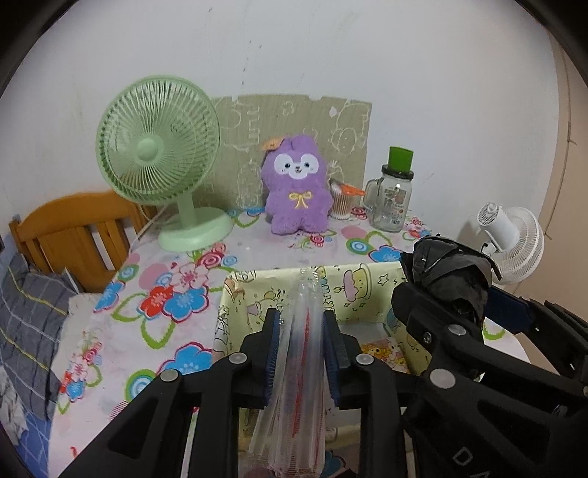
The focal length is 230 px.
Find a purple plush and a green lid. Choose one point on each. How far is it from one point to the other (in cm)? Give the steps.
Purple plush: at (294, 170), depth: about 42.5 cm
Green lid: at (399, 156), depth: about 39.0 cm
Difference in the image plane: about 21.2 cm
Depth difference = 42.5 - 39.0 = 3.5 cm
Total distance = sqrt(difference in the image plane^2 + depth difference^2) = sqrt(21.2^2 + 3.5^2) = 21.5 cm
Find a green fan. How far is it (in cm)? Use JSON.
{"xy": [158, 138], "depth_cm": 24.1}
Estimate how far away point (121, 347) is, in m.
0.220
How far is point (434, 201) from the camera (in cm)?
60.0
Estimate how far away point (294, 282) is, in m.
0.213
